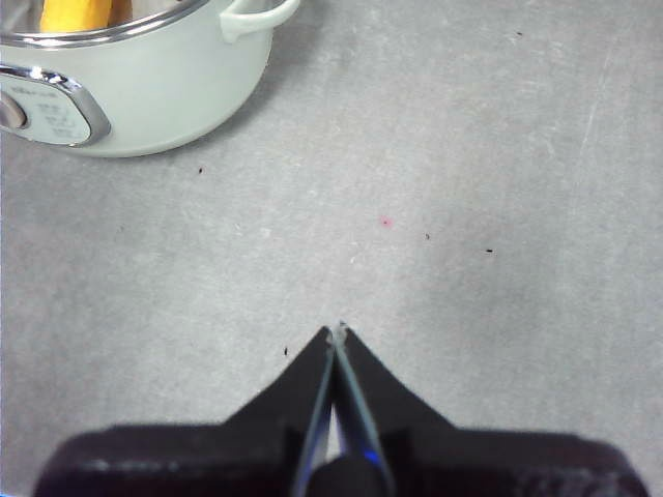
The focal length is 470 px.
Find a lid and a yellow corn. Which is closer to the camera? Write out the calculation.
Lid: pixel (33, 23), depth ≈ 36.0 cm
Yellow corn: pixel (58, 21), depth ≈ 32.2 cm
Comparison: 32.2 < 36.0
Closer to the camera: yellow corn
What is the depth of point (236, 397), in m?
0.332
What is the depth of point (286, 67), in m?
0.437
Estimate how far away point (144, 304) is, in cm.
34.8
